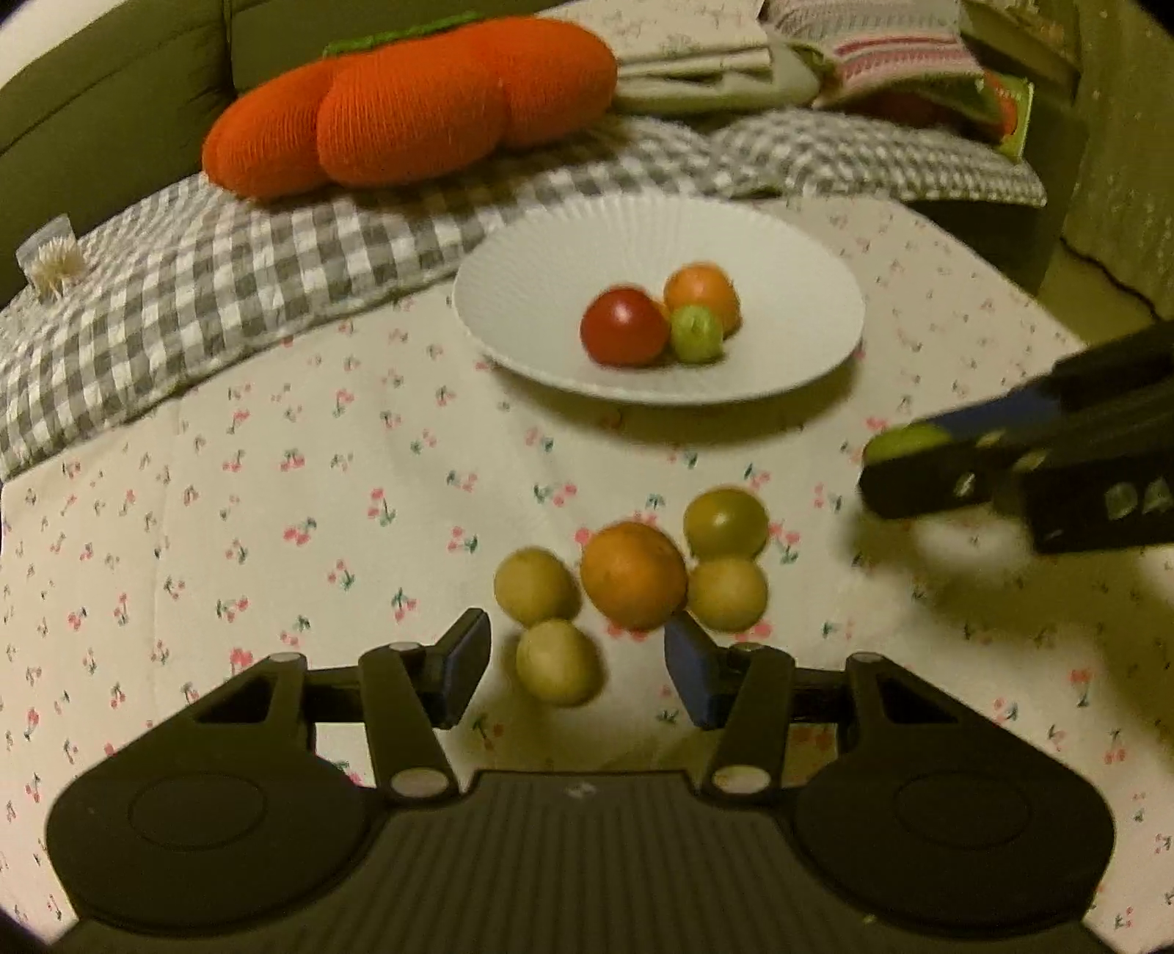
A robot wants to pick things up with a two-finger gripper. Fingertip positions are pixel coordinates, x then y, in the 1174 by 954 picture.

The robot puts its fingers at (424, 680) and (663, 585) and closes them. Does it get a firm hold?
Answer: No

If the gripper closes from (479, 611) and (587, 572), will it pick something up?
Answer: No

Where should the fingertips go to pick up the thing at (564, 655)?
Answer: [[513, 532], [588, 756]]

